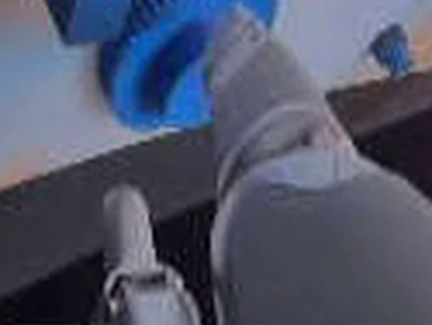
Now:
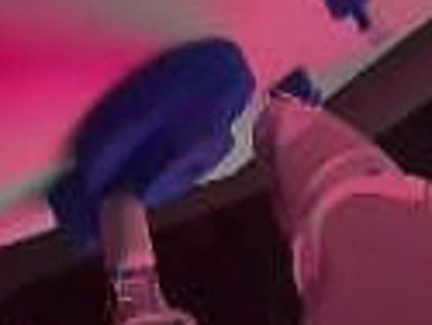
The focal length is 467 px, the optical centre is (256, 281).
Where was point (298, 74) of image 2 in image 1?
out of view
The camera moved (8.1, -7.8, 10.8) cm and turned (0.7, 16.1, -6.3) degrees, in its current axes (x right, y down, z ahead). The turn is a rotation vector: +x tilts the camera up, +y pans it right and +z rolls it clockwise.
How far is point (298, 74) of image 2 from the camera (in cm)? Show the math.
Match in image 1: out of view, so can't triangulate
Estimated depth ≈ 19.2 cm
